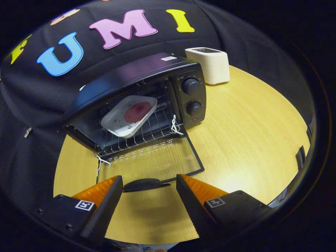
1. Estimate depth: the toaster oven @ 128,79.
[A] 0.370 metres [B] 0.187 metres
[B]
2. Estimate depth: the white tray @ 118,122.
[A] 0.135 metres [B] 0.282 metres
[B]
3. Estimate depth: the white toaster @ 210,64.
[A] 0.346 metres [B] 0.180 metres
[A]
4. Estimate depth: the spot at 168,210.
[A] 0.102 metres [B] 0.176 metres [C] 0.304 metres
[B]
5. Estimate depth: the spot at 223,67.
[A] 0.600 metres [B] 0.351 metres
[B]
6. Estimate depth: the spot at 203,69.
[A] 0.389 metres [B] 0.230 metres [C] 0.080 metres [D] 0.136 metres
[A]
